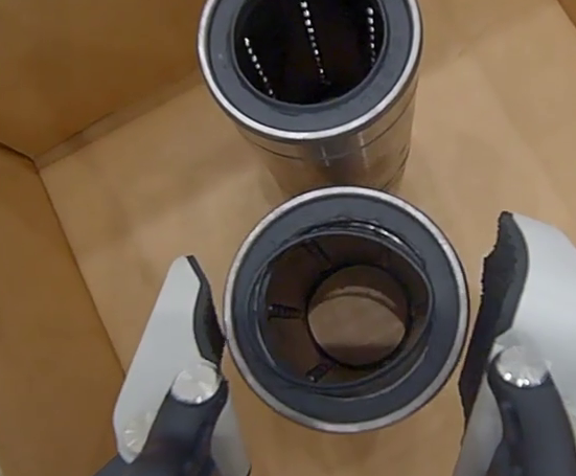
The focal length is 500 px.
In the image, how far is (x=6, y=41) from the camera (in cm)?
15.4

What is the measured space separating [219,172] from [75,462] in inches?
4.02

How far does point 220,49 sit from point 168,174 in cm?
8.3

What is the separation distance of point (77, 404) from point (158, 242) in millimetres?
61

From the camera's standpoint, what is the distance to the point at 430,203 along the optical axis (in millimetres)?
171

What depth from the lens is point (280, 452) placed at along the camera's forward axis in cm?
16.8

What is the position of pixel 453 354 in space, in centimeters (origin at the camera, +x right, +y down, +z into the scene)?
(3.2, 2.3, 9.5)

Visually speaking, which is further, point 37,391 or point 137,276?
point 137,276

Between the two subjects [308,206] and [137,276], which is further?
[137,276]

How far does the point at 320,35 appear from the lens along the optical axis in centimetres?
13.3

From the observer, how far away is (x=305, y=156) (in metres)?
0.12

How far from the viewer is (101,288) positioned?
19.1 centimetres

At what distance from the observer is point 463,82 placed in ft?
0.58

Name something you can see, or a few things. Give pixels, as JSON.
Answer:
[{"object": "upright linear bearing", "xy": [347, 374]}]

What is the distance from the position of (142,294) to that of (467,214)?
0.12 metres

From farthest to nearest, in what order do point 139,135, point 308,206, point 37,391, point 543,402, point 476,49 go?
point 139,135
point 476,49
point 37,391
point 308,206
point 543,402

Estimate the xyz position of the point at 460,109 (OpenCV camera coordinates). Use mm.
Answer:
(61, -46, 175)

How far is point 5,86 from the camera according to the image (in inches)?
6.63
